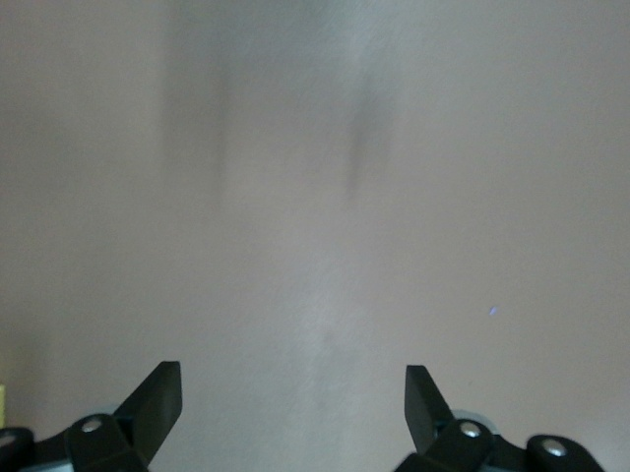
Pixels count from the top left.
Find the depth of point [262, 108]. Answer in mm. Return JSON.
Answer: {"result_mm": 273}
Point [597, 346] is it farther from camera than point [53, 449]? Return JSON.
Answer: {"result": true}
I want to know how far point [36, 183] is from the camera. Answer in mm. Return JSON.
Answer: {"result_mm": 277}
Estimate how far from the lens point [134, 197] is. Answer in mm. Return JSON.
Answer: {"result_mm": 281}
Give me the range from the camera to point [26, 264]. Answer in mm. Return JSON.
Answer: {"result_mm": 288}
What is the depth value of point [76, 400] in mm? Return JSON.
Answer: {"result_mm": 311}
